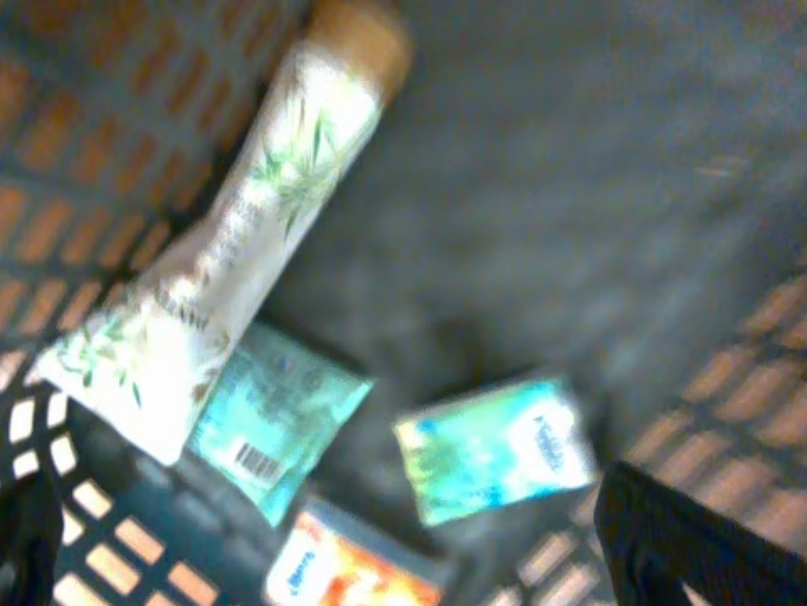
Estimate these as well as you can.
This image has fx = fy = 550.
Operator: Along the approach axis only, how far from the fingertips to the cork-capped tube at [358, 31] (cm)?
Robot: Close to 20.6 centimeters.
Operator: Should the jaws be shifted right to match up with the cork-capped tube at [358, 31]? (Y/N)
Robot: Y
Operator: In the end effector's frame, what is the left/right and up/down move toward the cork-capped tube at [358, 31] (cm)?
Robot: It's 1.2 centimeters right and 7.5 centimeters up in the gripper's frame.
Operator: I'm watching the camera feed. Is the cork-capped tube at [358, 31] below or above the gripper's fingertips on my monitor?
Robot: In the camera image, the cork-capped tube at [358, 31] is above the gripper's fingertips.
